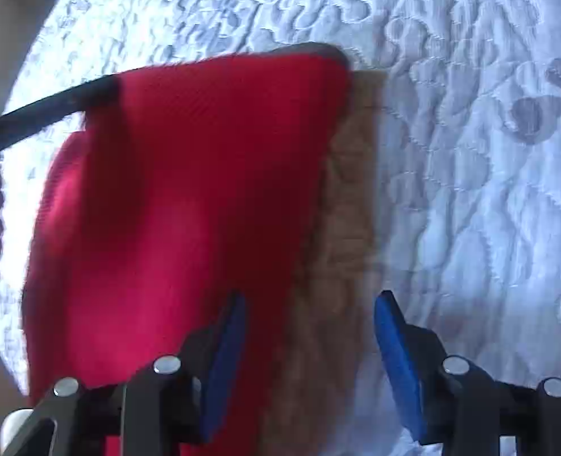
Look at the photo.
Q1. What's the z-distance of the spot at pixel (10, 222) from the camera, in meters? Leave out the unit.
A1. 0.372

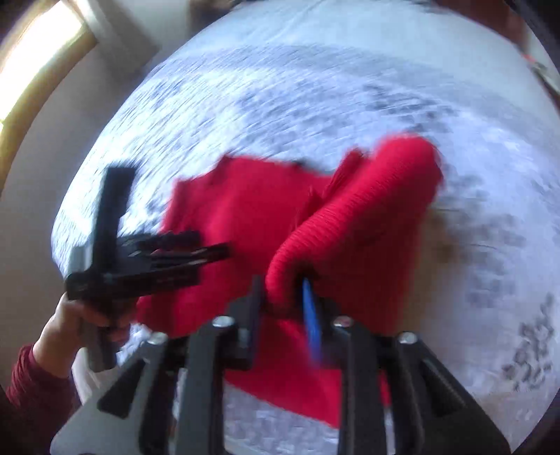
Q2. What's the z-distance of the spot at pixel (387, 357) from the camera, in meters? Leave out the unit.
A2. 0.061

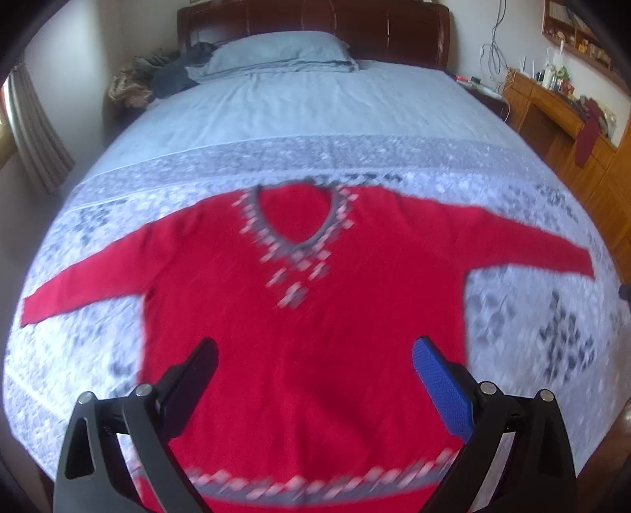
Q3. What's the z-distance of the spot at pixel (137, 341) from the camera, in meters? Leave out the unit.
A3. 0.253

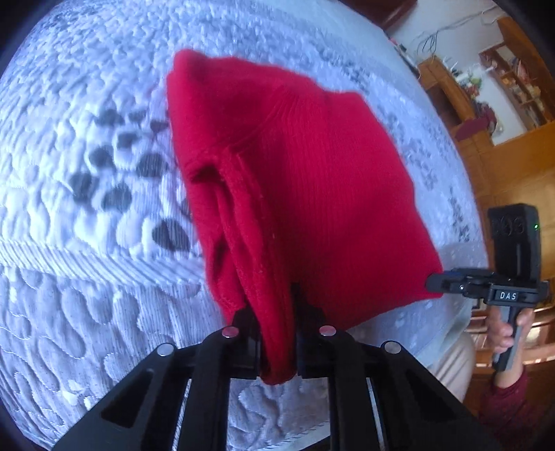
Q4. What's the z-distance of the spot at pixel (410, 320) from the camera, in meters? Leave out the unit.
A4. 0.223

